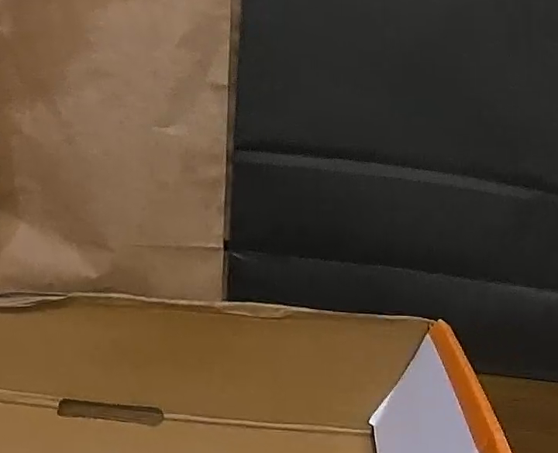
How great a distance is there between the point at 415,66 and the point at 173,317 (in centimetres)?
19.7

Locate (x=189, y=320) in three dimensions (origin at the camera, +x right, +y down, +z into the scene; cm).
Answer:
(-4.3, 4.4, 26.9)

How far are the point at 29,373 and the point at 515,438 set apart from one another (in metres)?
0.276

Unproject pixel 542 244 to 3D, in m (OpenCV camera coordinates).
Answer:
(0.165, 0.004, 0.338)

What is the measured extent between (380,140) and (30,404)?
0.817ft

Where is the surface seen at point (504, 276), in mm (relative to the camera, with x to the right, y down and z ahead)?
(142, 26, 346)

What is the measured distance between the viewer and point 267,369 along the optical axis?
10.89 inches

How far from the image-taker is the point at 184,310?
0.881ft

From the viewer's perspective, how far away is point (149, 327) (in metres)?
0.271

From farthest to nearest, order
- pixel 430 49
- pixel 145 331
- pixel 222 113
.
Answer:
pixel 222 113 → pixel 430 49 → pixel 145 331

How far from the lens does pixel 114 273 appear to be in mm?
399

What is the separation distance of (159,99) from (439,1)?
191 millimetres

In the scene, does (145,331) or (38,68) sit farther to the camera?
(38,68)

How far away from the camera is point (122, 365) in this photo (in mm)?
279

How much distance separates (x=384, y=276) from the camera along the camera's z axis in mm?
354

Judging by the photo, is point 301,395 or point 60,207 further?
point 60,207

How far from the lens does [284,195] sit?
346 millimetres

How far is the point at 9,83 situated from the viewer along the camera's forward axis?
0.404m

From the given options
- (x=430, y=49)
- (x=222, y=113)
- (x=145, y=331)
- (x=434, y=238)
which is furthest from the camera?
(x=222, y=113)

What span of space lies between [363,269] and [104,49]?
0.752 feet

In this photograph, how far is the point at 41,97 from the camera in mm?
395

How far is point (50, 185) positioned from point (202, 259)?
0.128m

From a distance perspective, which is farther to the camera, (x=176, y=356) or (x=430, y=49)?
(x=430, y=49)
